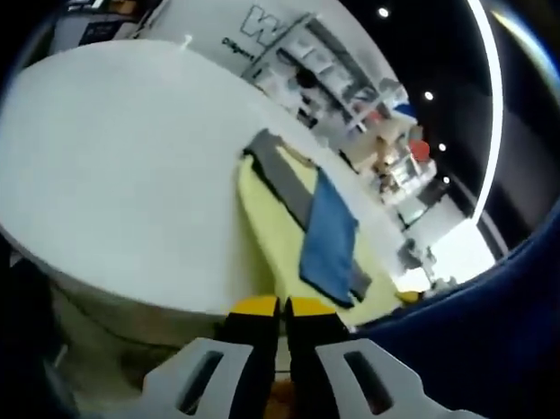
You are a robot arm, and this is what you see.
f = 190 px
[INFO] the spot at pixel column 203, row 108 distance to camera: 0.3 meters
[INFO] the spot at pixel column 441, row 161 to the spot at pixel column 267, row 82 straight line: 4.9 meters
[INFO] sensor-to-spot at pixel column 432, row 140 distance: 3.3 meters
